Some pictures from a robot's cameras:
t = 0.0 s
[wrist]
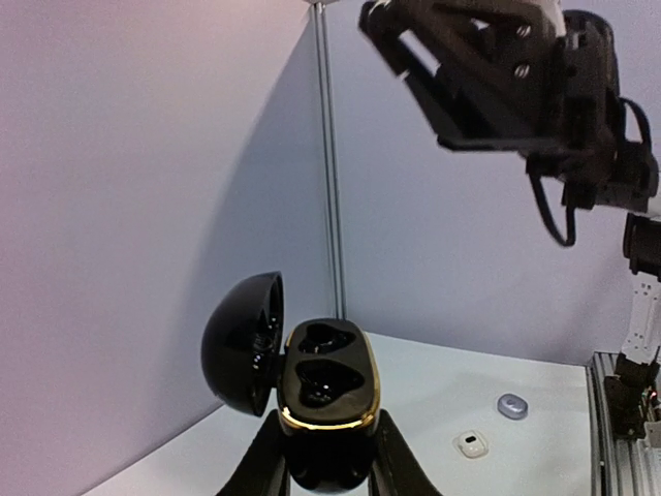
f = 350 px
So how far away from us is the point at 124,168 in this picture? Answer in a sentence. The camera is separated from the point at 124,168 by 476 millimeters.
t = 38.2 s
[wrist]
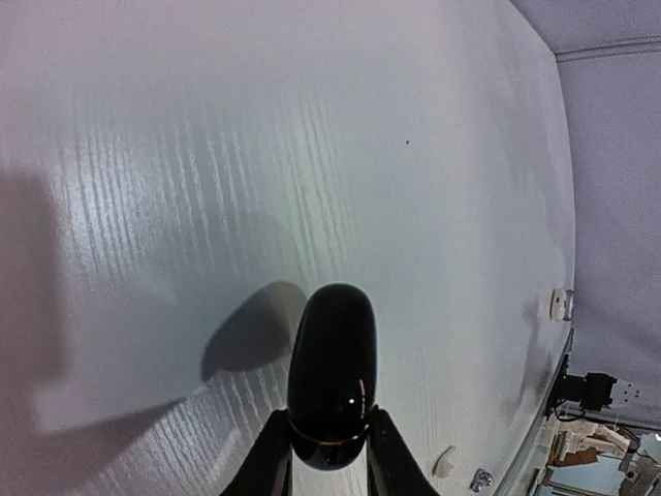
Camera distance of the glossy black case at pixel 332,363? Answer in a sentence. In camera coordinates, the glossy black case at pixel 332,363 has a depth of 82 millimeters.
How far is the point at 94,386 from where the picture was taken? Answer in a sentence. The camera sees the point at 94,386 at a depth of 80 millimeters.
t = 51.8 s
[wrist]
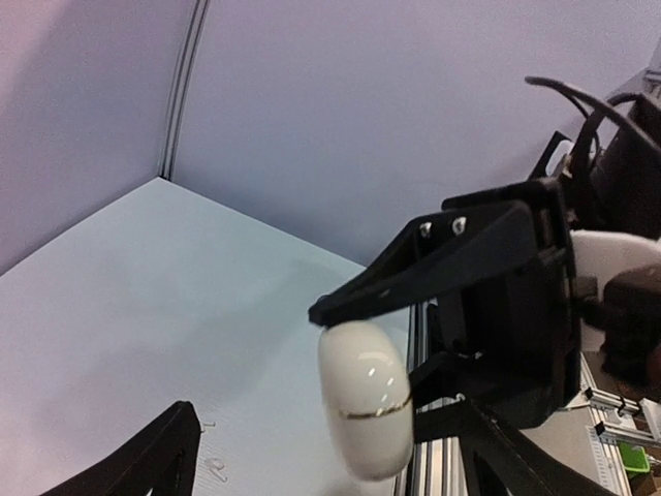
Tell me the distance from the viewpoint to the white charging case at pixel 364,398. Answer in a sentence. The white charging case at pixel 364,398 sits 88 millimeters from the camera.
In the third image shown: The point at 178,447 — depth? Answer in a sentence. The point at 178,447 appears at a camera distance of 81 millimeters.
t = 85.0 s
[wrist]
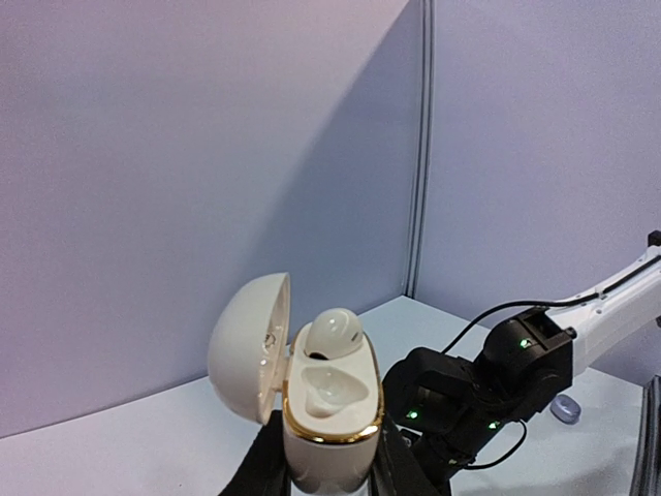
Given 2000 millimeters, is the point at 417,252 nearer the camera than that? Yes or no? Yes
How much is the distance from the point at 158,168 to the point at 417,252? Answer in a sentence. The straight-line distance between the point at 158,168 and the point at 417,252 is 746 millimeters.
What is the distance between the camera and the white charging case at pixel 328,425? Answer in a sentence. From the look of it, the white charging case at pixel 328,425 is 64 millimeters from the camera.
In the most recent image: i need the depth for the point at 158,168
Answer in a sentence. Measured from the camera, the point at 158,168 is 472 millimeters away.
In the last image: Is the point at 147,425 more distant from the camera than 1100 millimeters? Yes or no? No
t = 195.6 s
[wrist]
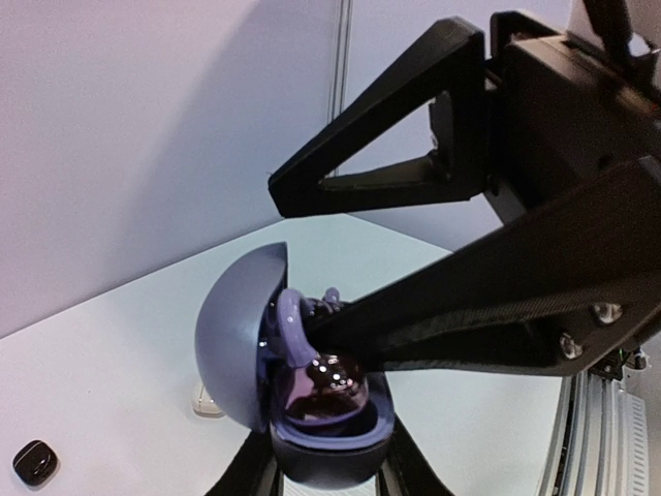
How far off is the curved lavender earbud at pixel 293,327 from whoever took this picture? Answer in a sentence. The distance from the camera to the curved lavender earbud at pixel 293,327 is 68 millimeters.
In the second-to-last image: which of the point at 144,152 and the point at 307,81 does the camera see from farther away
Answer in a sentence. In terms of distance to the camera, between the point at 144,152 and the point at 307,81 the larger belongs to the point at 307,81.
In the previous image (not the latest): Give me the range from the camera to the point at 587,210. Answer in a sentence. The depth of the point at 587,210 is 634 millimeters.
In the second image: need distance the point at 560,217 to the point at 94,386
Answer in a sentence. The estimated distance from the point at 94,386 to the point at 560,217 is 652 millimeters.
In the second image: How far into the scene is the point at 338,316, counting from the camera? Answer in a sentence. The point at 338,316 sits 91 millimeters from the camera.
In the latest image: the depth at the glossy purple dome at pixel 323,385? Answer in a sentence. From the look of it, the glossy purple dome at pixel 323,385 is 63 millimeters from the camera.
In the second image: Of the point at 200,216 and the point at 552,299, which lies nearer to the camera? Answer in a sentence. Comparing the point at 200,216 with the point at 552,299, the nearer to the camera is the point at 200,216.
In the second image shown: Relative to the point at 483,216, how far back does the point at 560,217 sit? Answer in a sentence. Depth-wise, the point at 560,217 exceeds the point at 483,216 by 268 millimeters.
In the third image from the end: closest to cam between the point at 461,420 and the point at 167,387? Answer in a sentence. Of the point at 461,420 and the point at 167,387, the shallower in depth is the point at 461,420.
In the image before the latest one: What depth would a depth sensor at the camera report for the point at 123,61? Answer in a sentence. The z-distance from the camera to the point at 123,61 is 390 millimeters.
